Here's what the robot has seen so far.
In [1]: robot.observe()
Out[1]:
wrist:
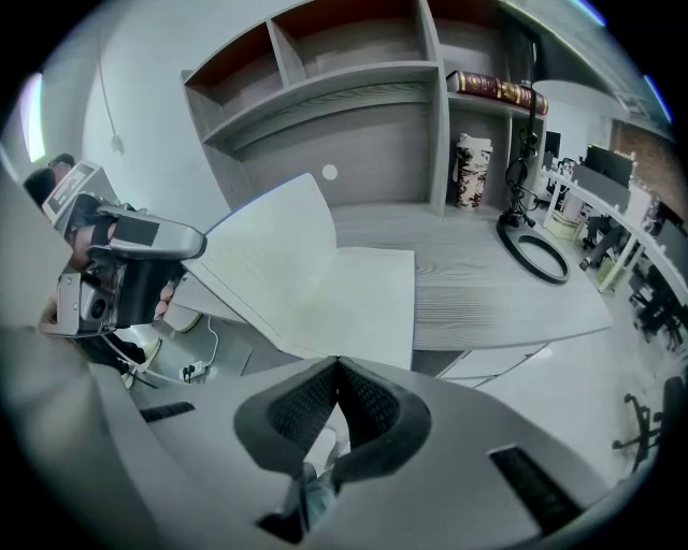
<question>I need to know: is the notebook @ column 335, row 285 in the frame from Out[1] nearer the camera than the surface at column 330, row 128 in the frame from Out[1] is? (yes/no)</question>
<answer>Yes.</answer>
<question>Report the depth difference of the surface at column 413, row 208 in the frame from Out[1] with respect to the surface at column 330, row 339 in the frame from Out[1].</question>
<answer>22.1 cm.</answer>
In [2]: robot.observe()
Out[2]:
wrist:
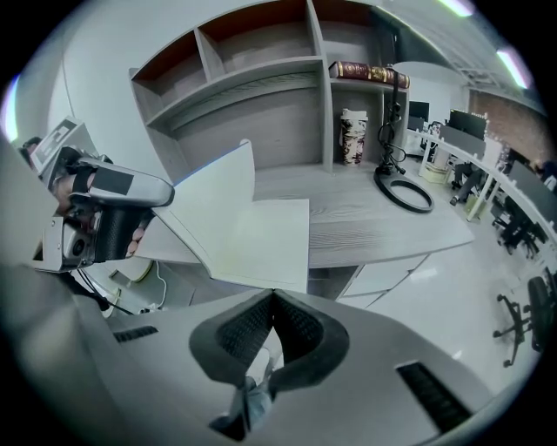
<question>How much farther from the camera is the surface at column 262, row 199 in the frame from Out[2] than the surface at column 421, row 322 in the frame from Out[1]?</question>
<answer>16.5 cm.</answer>
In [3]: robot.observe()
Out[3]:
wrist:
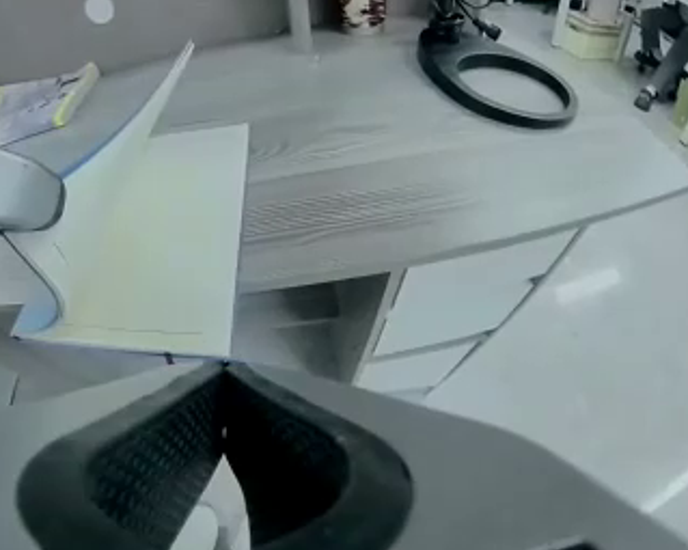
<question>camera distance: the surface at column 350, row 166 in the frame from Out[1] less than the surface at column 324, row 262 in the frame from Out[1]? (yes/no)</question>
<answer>No.</answer>
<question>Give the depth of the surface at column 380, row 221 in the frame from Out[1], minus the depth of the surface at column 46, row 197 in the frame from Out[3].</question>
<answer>30.1 cm.</answer>
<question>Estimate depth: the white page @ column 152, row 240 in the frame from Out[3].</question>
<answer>18.9 cm.</answer>
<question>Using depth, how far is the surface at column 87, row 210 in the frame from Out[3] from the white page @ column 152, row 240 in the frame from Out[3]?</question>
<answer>9.3 cm.</answer>
